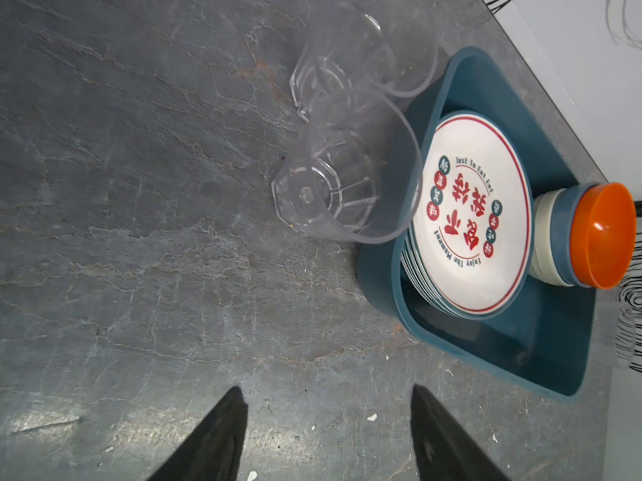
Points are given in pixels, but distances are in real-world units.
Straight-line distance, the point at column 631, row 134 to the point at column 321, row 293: 0.703 m.
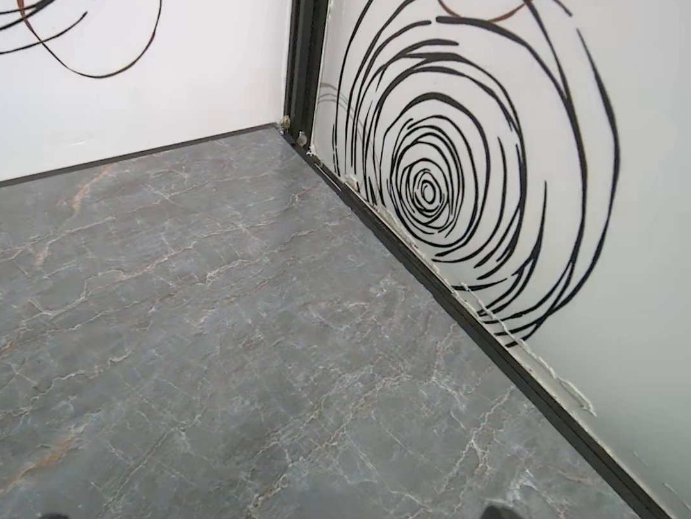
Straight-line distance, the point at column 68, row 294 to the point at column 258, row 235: 0.159 m.
